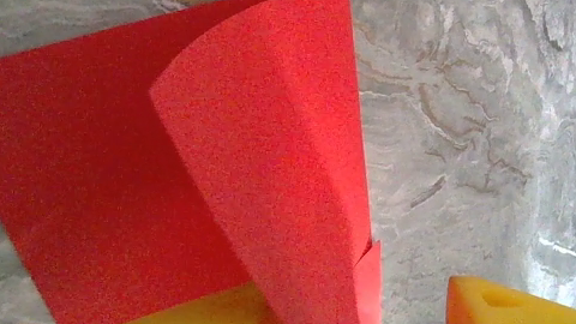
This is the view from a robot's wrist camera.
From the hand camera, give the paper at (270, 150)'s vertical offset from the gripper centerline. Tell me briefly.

About 1.8 centimeters up.

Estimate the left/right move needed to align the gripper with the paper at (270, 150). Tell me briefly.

Close to 2.3 centimeters to the left.

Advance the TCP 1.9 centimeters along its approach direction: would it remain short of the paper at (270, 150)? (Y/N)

Y.

